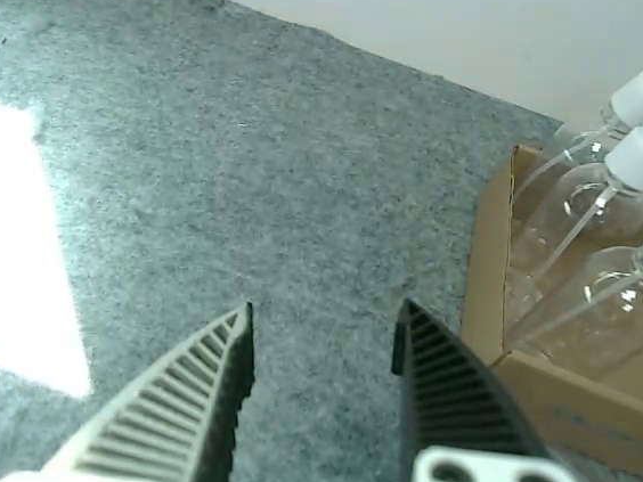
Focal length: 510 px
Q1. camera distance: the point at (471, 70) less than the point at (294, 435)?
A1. no

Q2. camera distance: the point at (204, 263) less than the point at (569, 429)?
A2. no

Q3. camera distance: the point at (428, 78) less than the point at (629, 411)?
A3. no

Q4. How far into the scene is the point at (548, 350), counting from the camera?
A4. 239 millimetres

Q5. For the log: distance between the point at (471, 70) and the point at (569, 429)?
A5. 320 millimetres

